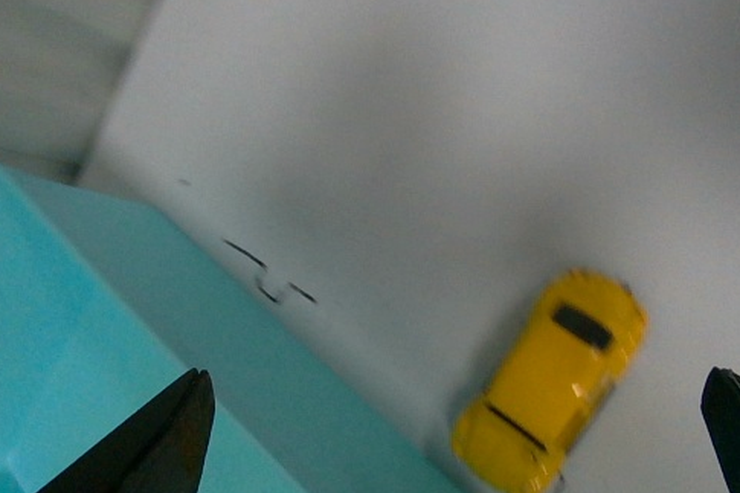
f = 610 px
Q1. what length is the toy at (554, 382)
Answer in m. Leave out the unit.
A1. 0.104

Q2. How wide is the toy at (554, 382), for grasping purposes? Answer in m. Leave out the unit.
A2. 0.043

